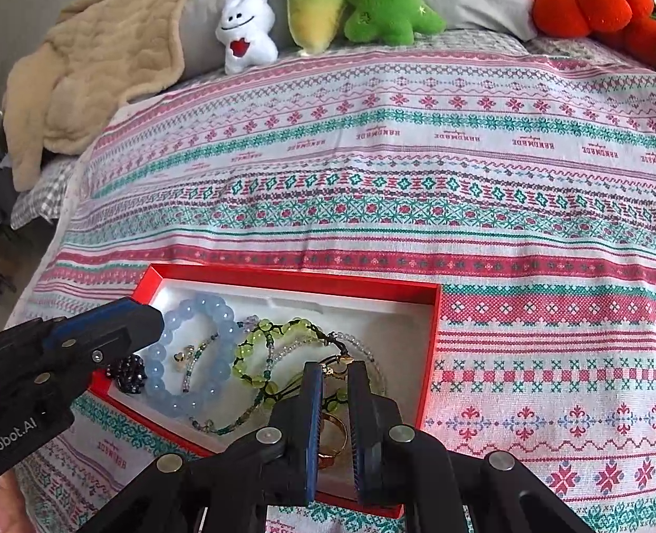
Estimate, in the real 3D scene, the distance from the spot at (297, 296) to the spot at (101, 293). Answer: I'd say 228 mm.
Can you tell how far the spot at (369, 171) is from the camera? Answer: Somewhere near 251 mm.
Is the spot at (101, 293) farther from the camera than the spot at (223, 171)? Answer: no
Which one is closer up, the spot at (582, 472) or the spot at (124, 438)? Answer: The spot at (582, 472) is nearer the lens.
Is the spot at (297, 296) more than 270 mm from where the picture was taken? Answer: no
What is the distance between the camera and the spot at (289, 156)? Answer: Around 303 mm.
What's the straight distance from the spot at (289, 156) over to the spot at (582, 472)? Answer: I'd say 332 mm.
